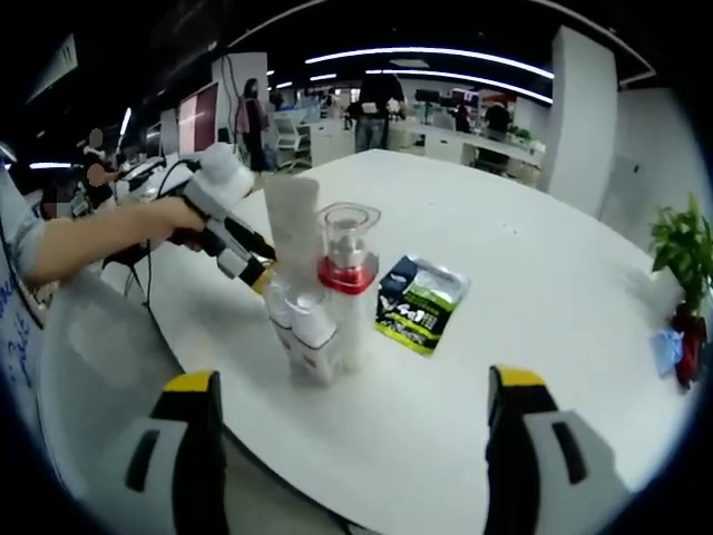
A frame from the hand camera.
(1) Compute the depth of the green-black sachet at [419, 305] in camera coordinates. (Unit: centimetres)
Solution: 29.3
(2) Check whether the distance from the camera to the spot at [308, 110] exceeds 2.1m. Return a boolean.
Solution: True
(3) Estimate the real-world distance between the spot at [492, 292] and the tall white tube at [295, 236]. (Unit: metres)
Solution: 0.299
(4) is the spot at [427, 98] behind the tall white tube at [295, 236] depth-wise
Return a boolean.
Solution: True
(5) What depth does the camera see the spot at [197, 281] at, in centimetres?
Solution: 33.7
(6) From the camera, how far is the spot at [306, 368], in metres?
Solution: 0.211
